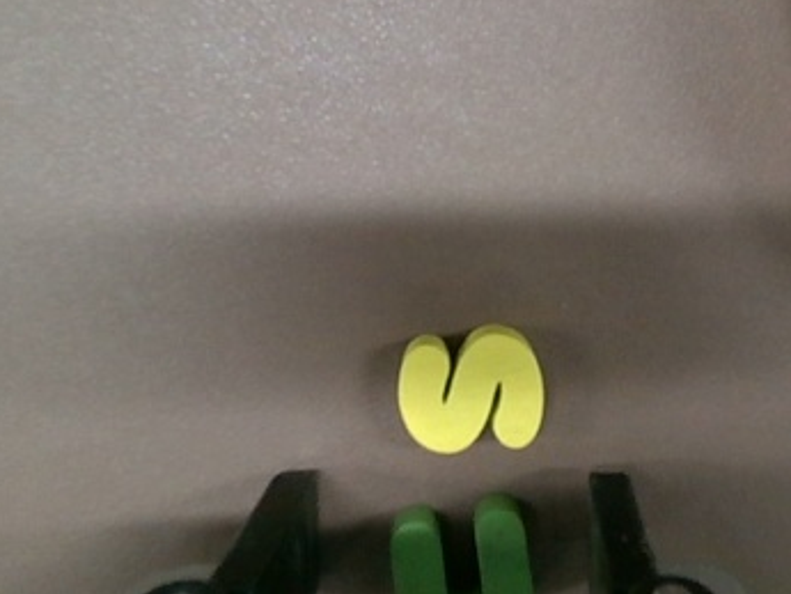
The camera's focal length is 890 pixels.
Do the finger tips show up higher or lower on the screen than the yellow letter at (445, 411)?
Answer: Lower
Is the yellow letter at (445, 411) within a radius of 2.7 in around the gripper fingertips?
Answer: Yes
